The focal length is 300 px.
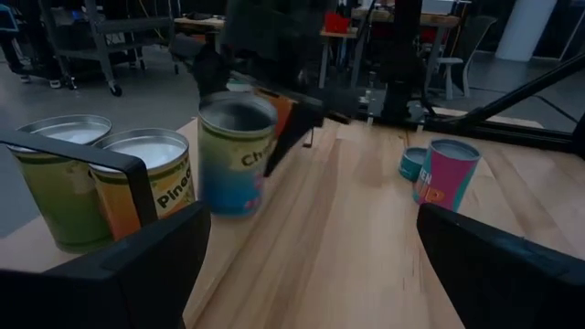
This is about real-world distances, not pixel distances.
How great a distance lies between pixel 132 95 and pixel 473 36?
10.912 ft

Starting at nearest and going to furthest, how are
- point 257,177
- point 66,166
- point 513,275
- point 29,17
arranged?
point 513,275, point 66,166, point 257,177, point 29,17

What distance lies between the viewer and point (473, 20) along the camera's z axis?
8.524ft

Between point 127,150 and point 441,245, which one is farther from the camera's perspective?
point 127,150

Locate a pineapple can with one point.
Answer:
[153,176]

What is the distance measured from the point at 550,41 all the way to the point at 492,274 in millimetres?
6696

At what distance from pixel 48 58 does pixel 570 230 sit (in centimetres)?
426.7

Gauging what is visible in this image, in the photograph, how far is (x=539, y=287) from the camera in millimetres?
62

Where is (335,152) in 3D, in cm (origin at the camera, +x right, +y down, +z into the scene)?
(7.5, -2.7, 53.4)

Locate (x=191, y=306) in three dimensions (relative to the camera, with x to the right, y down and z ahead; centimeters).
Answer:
(-7.6, 10.4, 21.9)

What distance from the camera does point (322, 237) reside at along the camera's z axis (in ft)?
1.14

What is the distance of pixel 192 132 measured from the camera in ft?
1.48

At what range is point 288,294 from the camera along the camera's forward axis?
0.914ft

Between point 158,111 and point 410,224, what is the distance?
2859mm

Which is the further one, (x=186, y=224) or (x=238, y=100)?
(x=238, y=100)

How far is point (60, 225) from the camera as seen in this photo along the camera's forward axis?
23.5 cm

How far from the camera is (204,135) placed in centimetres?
24.9

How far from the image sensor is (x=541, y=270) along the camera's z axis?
6.2 cm
